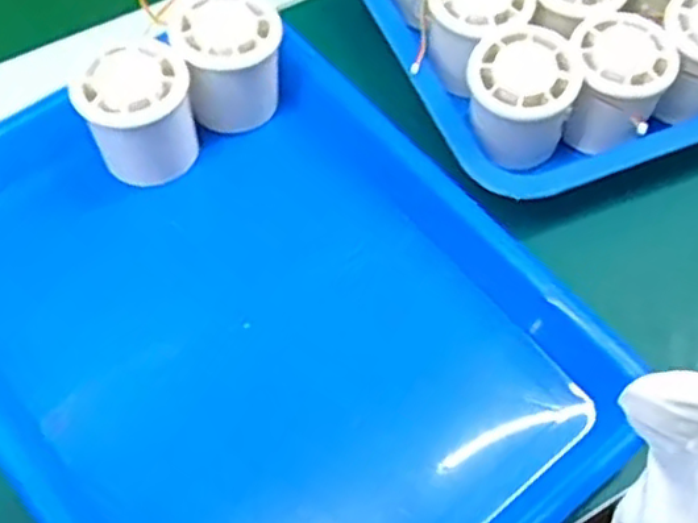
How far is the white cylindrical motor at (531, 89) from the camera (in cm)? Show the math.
Edges: (525, 24), (524, 171)
Physical size ≈ 7.9 cm
Apparent size = sqrt((525 - 524)^2 + (171 - 24)^2) = 147 px
Focal length ≈ 860 px
Depth = focal length * physical size / apparent size = 860 * 7.9 / 147 = 46.2 cm
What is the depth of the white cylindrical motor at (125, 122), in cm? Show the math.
Edges: (109, 48), (181, 177)
Physical size ≈ 7.7 cm
Apparent size = sqrt((181 - 109)^2 + (177 - 48)^2) = 148 px
Depth = focal length * physical size / apparent size = 860 * 7.7 / 148 = 44.7 cm
